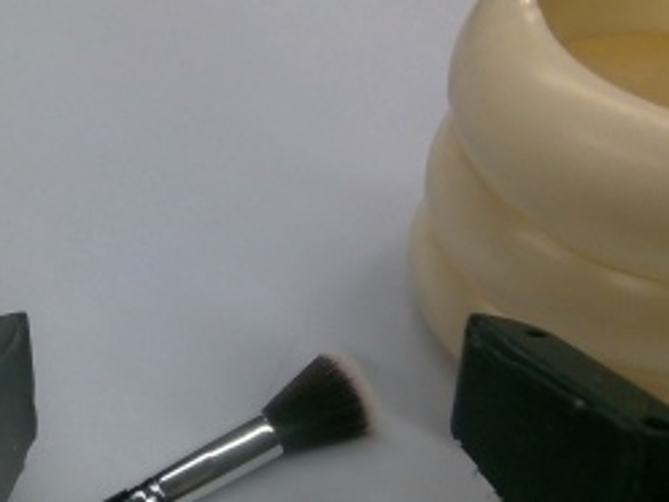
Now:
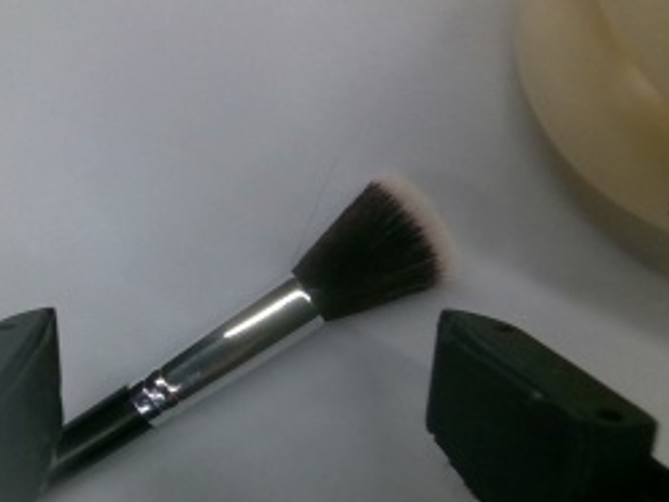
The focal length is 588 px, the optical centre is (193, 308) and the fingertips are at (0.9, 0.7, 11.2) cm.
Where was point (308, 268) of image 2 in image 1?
[276, 407]
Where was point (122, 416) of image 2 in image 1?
out of view
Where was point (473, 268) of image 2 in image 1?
[393, 424]
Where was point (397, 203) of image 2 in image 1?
[340, 369]
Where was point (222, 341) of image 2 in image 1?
[206, 457]
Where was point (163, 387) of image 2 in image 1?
[156, 491]
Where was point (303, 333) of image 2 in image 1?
[268, 457]
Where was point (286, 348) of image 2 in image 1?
[254, 469]
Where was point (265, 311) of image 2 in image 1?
[239, 439]
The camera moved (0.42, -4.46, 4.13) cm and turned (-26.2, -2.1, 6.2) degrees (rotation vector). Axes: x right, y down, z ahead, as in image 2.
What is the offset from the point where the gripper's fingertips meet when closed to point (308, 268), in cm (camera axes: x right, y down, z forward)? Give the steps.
In image 1: (276, 407)
Lens distortion: small
With the camera's turn undone = (276, 407) rotated by (26.2, 2.1, -6.2) degrees = (297, 121)
Shift in y = 121 − 268 = -147 px
Pixels from centre = 121 − 308 = -187 px
Depth = (focal length × move down − pixels from centre × move ahead) / shift = (588 × (-4.46) − (-187) × 4.13) / (-147) = (-2622.48 − (-772.31)) / (-147) = -1850.17 / (-147) = 12.6 cm
Right of the camera = (x − centre x) × depth / focal length = (308 − 193) × 12.6 / 588 = 2.5 cm
Down from the camera = (y − centre y) × depth / focal length = (268 − 308) × 12.6 / 588 = -0.9 cm
From the fingertips = (right, down, depth) − fingertips = (2.5, -0.9, 12.6) − (0.9, 0.7, 11.2) = (1.6, -1.6, 1.4) cm
Between the fingers? no
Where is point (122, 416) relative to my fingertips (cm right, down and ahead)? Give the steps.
In image 1: out of view, so can't triangulate
Depth by eye ≈ 13.3 cm
Right of the camera = (x − centre x) × depth / focal length = (122 − 193) × 13.3 / 588 = -1.6 cm
Down from the camera = (y − centre y) × depth / focal length = (416 − 308) × 13.3 / 588 = 2.4 cm
From the fingertips = (right, down, depth) − fingertips = (-1.6, 2.4, 13.3) − (0.9, 0.7, 11.2) = (-2.5, 1.7, 2.1) cm
Between the fingers? no
